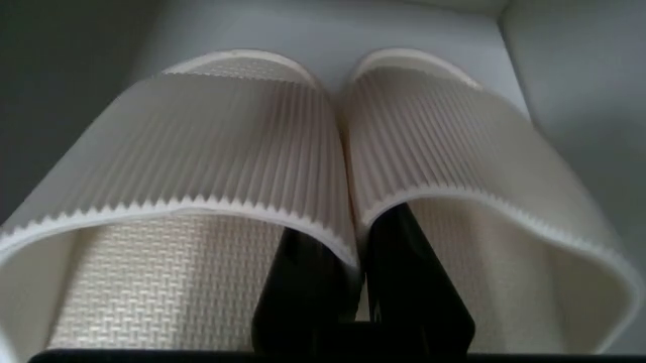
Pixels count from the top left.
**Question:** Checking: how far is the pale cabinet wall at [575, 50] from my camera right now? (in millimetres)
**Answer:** 204 millimetres

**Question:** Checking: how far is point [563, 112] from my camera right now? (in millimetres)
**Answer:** 209 millimetres

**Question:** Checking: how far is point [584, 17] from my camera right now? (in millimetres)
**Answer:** 201 millimetres

